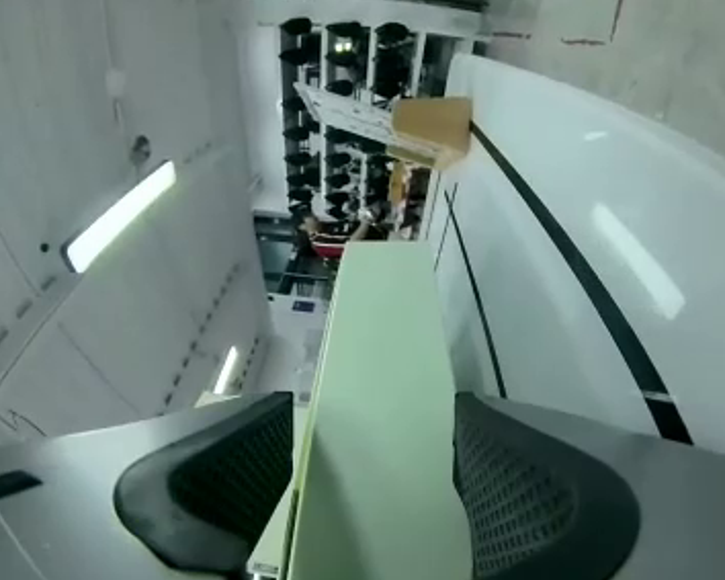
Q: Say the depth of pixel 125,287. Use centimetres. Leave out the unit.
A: 232
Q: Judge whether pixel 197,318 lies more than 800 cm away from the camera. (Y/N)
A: N
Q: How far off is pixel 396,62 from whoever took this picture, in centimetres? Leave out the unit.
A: 220
